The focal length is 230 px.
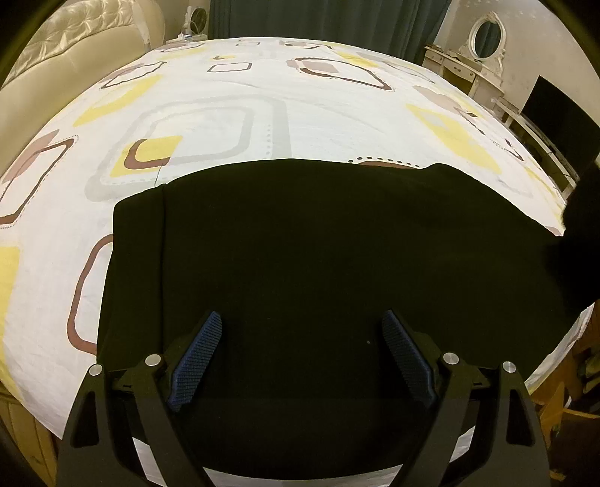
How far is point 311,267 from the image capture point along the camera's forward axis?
0.128 metres

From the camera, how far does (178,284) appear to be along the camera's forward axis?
0.112 metres

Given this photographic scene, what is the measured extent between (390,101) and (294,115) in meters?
0.244

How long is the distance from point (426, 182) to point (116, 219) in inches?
10.43

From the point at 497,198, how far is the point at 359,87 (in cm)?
35.5

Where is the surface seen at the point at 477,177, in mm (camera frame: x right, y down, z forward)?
(267, -108, 264)

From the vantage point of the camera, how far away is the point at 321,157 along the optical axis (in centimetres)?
21.7

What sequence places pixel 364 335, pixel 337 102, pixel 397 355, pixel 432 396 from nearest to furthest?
pixel 432 396, pixel 397 355, pixel 364 335, pixel 337 102

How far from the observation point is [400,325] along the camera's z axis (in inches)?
3.65

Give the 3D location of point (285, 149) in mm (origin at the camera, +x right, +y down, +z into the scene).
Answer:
(-16, -100, 218)

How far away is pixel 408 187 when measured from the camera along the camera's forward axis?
7.10 inches

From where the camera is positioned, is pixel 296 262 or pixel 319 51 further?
pixel 319 51

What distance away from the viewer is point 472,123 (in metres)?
0.448

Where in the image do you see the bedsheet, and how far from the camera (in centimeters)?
(244,97), 29.3 centimeters

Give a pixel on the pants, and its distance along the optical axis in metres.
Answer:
(319, 262), 0.130 metres

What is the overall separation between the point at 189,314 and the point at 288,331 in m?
0.051

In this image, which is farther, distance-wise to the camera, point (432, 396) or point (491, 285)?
point (491, 285)

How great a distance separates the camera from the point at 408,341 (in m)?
0.080

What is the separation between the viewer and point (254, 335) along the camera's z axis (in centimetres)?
10.5
